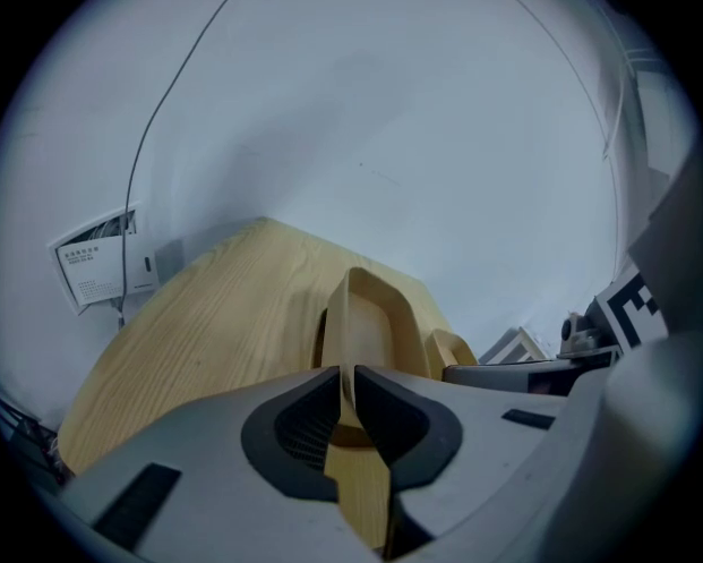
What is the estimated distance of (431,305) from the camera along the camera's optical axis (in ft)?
1.63

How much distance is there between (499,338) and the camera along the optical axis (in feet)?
2.98

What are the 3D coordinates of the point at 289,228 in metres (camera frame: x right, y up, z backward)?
(-0.181, 0.155, -0.467)

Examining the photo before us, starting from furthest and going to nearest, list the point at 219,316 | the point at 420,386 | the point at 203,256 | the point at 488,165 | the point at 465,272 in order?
the point at 465,272 > the point at 488,165 > the point at 203,256 > the point at 219,316 > the point at 420,386

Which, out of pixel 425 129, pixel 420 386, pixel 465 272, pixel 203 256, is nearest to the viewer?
pixel 420 386

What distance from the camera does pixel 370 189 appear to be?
442 millimetres

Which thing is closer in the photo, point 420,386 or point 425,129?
point 420,386

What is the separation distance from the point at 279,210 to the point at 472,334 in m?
1.11

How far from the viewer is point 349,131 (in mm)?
357

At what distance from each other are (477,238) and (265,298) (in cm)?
68.2

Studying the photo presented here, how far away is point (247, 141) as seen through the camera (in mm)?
339

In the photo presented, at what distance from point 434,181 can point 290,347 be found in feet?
1.79

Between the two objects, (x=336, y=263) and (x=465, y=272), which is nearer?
(x=336, y=263)

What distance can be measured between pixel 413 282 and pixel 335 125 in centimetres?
53.2

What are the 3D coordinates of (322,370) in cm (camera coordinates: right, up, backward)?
(-1.8, -5.6, -10.0)

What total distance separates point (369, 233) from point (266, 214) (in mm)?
317

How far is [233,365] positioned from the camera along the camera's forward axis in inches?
5.92

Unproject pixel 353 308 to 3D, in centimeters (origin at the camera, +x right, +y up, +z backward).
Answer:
(0.3, -3.2, -20.0)

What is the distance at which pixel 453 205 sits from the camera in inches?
18.50

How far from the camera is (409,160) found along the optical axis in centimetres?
40.0

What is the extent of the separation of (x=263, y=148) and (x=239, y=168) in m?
0.09

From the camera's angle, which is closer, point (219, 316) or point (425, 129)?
point (219, 316)

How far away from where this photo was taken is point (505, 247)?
556mm
